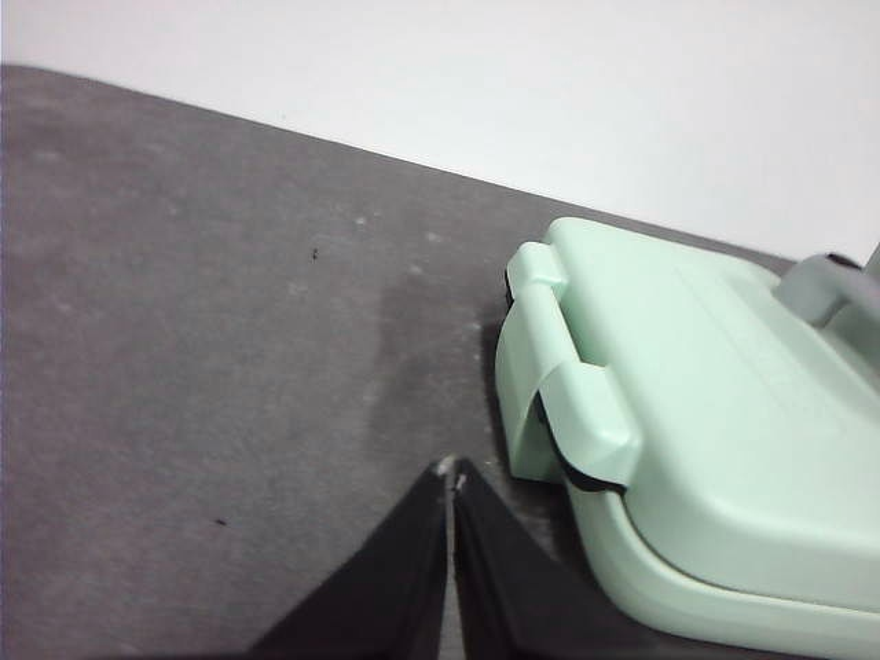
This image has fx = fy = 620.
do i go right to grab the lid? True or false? True.
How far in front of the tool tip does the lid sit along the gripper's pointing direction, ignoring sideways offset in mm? Still 114 mm.
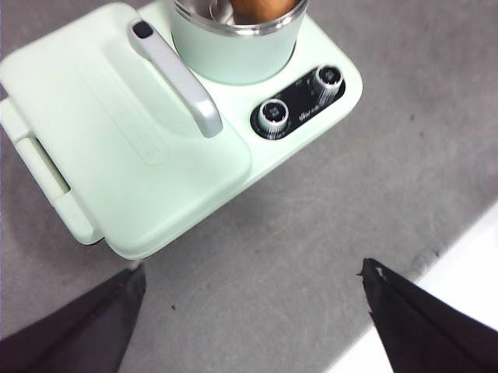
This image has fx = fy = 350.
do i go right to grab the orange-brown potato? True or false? True.
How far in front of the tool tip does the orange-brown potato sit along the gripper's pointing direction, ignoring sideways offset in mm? Still 301 mm.
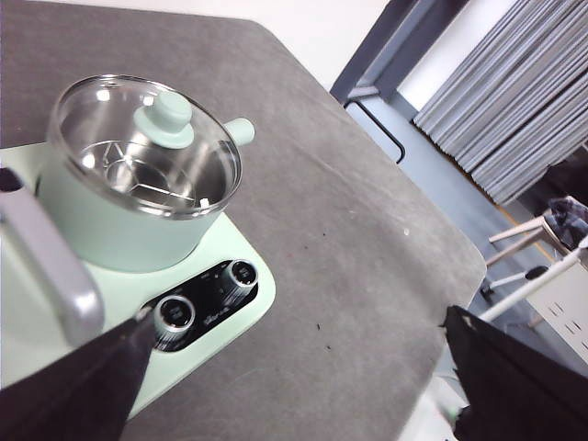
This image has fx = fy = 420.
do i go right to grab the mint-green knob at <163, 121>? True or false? False.
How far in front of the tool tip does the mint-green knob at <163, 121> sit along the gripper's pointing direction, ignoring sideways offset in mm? Still 231 mm.
